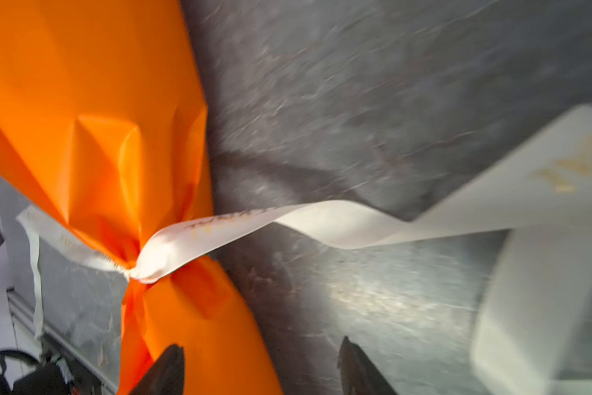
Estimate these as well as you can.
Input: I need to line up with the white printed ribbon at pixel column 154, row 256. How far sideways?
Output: Best guess: 6 centimetres left.
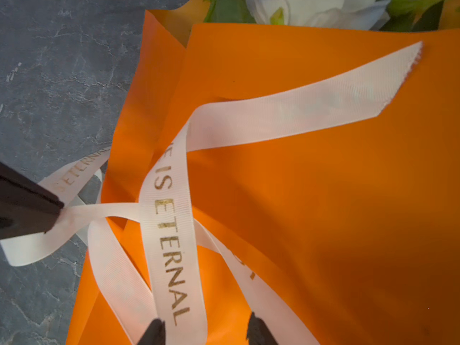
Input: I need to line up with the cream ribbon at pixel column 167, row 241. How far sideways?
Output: Best guess: 2 centimetres left.
